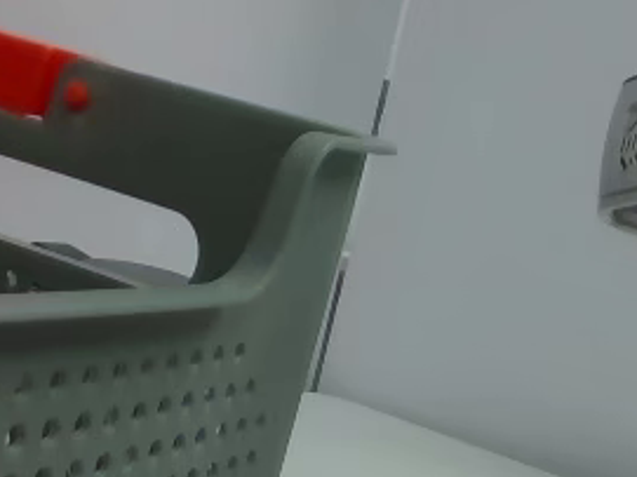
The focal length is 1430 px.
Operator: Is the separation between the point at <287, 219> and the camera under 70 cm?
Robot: yes
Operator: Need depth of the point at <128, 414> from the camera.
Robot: ~0.30 m
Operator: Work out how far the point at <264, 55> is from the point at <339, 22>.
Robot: ~0.08 m
